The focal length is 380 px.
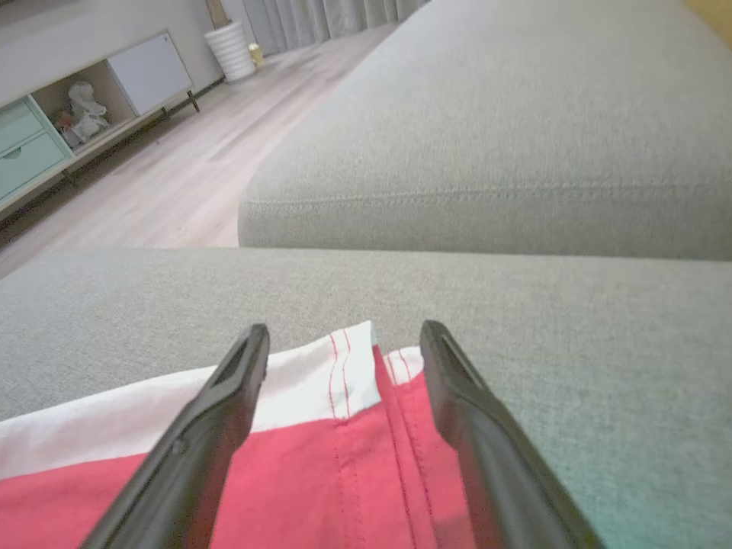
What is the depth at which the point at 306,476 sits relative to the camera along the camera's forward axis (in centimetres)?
11.0

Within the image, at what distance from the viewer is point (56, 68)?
2.071 meters

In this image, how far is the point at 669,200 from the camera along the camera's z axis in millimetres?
288

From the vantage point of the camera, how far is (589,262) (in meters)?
0.205

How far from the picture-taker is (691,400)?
0.406 feet

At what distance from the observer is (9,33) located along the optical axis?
1.847 meters

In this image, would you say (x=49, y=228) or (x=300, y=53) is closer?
(x=49, y=228)

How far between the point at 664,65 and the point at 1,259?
222.1 cm

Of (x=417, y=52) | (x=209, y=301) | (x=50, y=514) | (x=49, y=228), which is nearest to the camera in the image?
(x=50, y=514)

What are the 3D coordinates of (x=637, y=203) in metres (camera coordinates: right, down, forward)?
(0.202, -0.053, 0.295)

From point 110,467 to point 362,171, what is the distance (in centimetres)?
33.5

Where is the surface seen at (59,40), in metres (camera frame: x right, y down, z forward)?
(-1.764, -1.355, 2.072)

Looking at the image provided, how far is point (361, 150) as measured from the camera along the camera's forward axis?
41.3 cm

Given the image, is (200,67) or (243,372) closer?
(243,372)

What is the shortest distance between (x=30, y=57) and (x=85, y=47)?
352 millimetres

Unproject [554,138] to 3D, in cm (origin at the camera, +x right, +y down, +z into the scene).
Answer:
(15.8, -11.4, 33.5)

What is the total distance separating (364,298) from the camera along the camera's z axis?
0.205m

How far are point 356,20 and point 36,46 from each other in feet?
7.609

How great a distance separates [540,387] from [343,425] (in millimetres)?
74

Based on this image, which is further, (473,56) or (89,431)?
(473,56)

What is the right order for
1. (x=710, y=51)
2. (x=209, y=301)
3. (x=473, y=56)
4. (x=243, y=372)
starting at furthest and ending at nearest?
(x=473, y=56), (x=710, y=51), (x=209, y=301), (x=243, y=372)

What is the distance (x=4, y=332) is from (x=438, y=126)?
1.410 feet

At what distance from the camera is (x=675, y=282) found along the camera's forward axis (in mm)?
178
